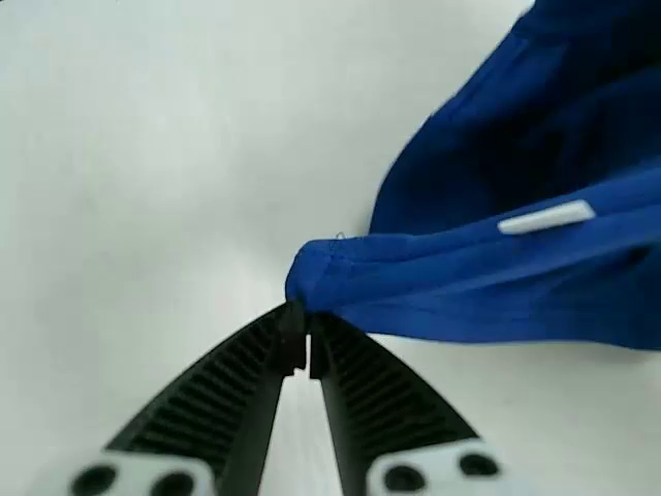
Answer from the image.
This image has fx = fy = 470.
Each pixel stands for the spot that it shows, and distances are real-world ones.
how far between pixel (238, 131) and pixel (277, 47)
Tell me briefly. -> Pixel (238, 131) and pixel (277, 47) are 5.9 cm apart.
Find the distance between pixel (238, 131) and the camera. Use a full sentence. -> Relative to the camera, pixel (238, 131) sits at a depth of 30.5 cm.
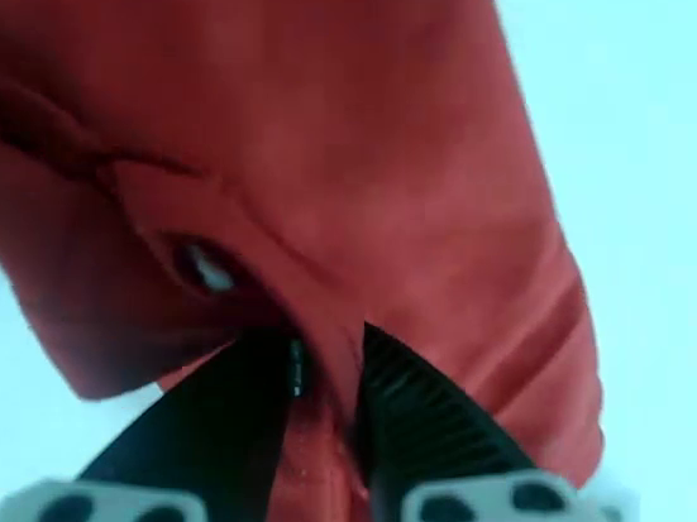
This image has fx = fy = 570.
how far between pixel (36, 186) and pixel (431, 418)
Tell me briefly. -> Pixel (36, 186) and pixel (431, 418) are 8.9 cm apart.
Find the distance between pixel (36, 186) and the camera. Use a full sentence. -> Relative to the camera, pixel (36, 186) sits at a depth of 11.6 cm.
